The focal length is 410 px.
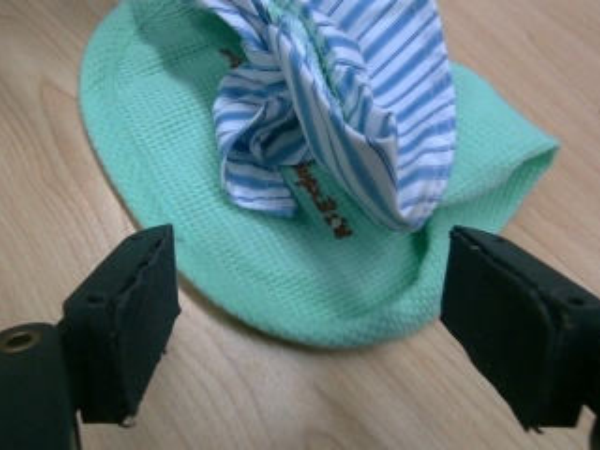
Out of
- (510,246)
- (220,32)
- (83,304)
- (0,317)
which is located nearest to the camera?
(83,304)

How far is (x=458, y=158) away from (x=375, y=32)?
5.2 cm

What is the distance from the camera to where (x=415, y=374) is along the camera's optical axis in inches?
5.10

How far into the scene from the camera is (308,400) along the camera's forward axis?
11.8cm

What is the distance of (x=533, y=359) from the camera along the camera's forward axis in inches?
2.74

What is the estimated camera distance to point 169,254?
0.09m

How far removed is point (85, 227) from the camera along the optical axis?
0.413 feet

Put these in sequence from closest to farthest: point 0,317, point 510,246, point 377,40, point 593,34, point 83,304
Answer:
point 83,304 → point 510,246 → point 0,317 → point 377,40 → point 593,34

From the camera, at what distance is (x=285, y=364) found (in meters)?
0.12

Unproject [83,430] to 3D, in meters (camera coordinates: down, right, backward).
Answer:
(0.045, -0.047, -0.085)

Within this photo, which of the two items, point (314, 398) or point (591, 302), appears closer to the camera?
point (591, 302)

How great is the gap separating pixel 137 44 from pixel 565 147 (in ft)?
0.64

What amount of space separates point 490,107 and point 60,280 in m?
0.16

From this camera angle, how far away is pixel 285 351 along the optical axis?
0.404 feet

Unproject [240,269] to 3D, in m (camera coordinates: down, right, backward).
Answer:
(0.014, -0.019, -0.130)

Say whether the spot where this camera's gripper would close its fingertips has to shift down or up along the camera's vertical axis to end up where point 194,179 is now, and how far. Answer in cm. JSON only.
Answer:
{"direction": "up", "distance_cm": 2.2}

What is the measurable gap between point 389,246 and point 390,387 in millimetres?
47

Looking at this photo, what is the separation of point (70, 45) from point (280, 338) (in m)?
0.14

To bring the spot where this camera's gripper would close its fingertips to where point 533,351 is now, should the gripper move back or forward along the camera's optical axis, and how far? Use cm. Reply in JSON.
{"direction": "back", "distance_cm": 4.3}

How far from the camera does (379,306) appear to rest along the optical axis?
135 millimetres

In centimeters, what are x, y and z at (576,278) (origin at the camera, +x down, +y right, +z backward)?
(2.0, 10.5, -16.1)

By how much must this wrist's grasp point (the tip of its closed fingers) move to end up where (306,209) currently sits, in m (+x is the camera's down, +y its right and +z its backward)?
(-0.012, 0.000, -0.032)

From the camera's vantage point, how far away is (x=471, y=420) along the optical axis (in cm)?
12.7

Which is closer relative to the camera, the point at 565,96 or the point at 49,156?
the point at 49,156

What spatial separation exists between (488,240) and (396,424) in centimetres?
6.5

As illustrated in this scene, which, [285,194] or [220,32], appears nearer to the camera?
[285,194]

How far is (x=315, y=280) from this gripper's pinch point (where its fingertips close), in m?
0.02
